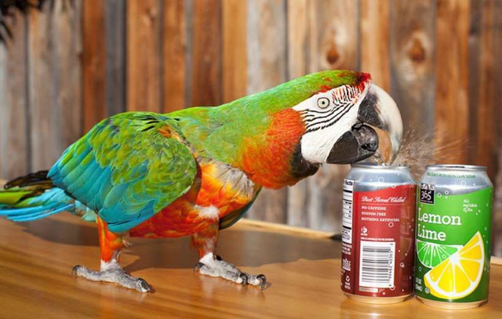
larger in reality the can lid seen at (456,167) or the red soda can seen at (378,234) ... The red soda can
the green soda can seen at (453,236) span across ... 6.5 cm
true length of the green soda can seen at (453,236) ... 12.4 cm
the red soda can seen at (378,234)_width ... 6.4 cm
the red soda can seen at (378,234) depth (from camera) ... 78.9 cm
